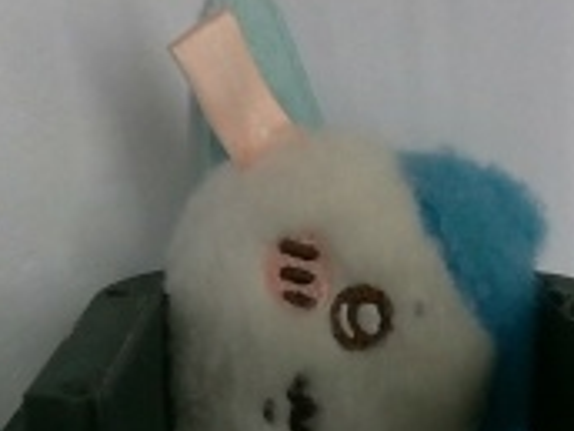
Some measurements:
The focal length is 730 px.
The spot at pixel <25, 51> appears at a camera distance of 4.1 in.
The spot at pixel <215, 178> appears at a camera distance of 3.2 in.
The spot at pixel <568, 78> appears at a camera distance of 5.6 in.
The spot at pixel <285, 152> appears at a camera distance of 3.2 in.
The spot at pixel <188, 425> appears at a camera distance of 3.2 in.
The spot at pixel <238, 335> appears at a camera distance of 3.0 in.
